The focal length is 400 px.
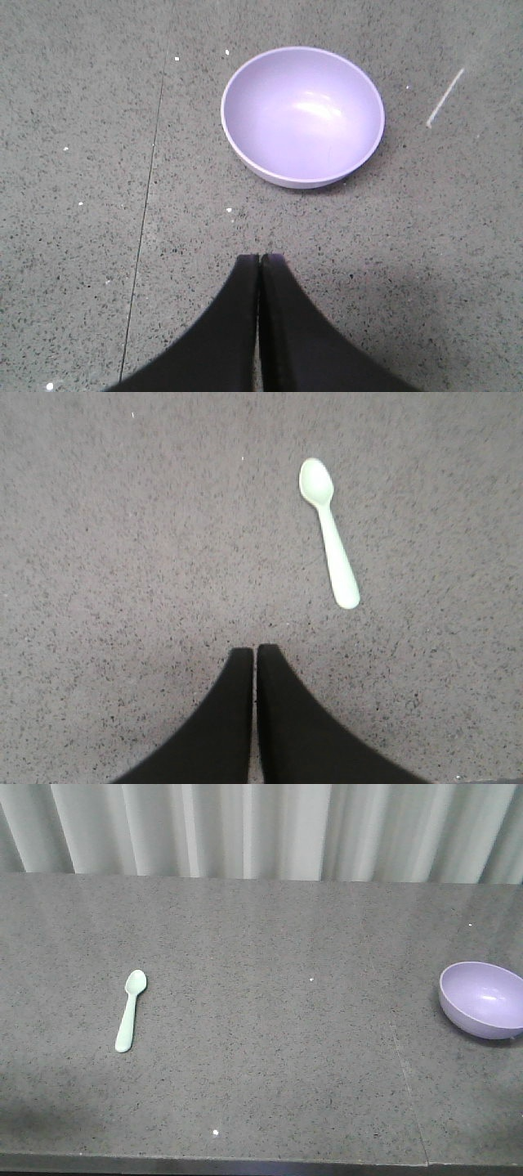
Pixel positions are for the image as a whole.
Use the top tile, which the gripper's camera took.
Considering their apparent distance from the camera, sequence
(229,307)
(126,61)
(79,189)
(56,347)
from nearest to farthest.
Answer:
(229,307), (56,347), (79,189), (126,61)

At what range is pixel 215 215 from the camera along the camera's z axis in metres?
0.349

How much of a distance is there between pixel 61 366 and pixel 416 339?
0.868 feet

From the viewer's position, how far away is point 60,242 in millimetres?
336

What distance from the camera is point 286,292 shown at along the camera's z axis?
93mm

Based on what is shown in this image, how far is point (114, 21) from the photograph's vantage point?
0.444 m

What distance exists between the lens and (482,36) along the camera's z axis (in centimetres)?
44.9

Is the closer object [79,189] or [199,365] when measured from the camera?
[199,365]

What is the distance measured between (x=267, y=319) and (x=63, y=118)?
1.193 ft

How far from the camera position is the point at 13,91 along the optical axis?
1.313ft

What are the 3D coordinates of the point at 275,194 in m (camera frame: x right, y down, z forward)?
(0.013, 0.010, 0.358)

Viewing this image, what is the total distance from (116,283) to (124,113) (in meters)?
0.164

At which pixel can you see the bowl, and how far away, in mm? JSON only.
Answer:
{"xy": [302, 115], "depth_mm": 378}

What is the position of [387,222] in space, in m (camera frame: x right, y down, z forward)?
(0.109, 0.034, 0.351)

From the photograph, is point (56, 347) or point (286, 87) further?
point (286, 87)

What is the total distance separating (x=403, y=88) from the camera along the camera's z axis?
41.4cm

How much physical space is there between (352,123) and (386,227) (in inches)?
3.76

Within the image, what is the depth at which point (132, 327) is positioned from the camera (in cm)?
31.0
